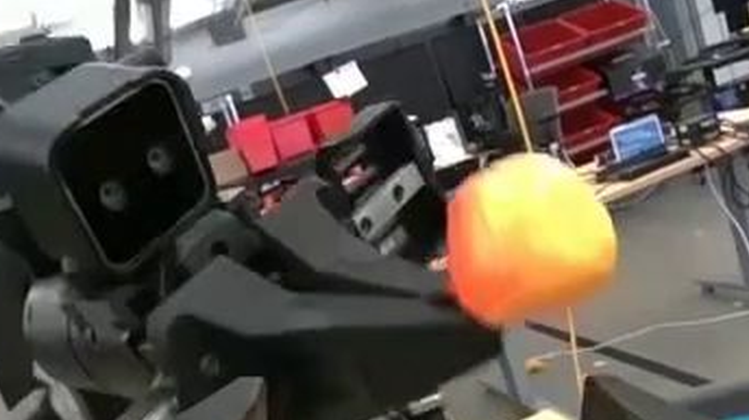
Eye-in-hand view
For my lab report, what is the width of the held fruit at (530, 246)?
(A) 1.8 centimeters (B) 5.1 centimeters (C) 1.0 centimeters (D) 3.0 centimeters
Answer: (D)
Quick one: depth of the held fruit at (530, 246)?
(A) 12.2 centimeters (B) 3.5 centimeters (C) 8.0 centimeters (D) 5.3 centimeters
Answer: (A)
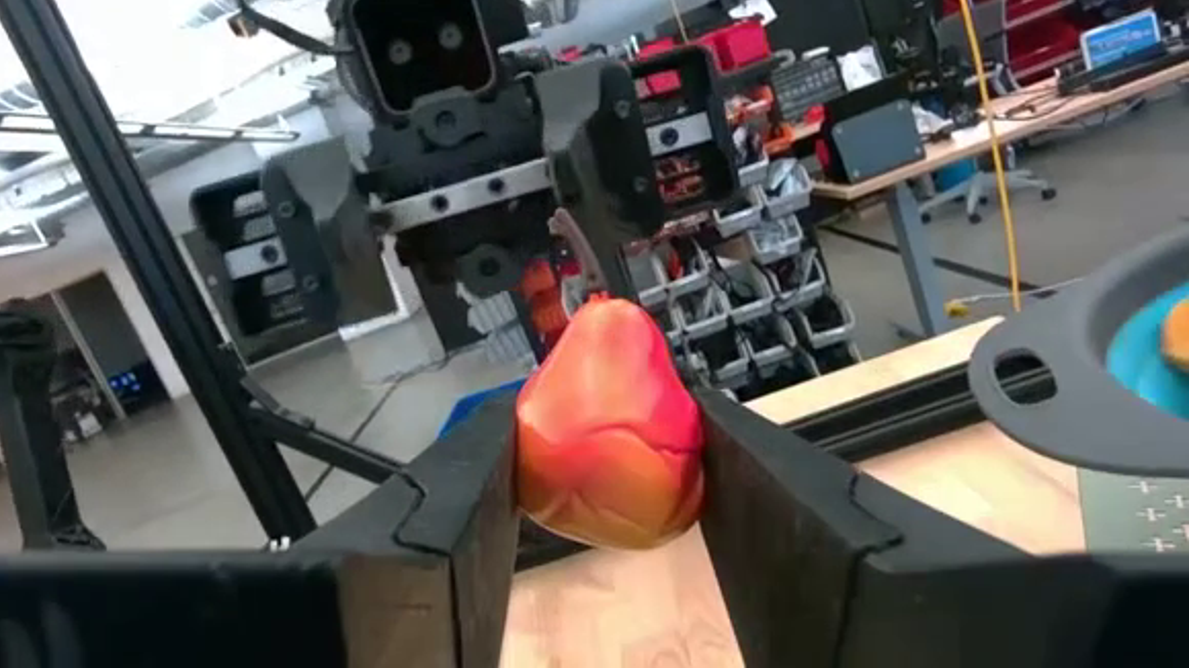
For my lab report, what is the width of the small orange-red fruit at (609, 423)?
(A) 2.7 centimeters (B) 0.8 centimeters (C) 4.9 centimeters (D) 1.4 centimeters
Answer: (A)
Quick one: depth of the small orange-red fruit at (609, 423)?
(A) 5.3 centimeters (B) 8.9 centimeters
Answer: (B)
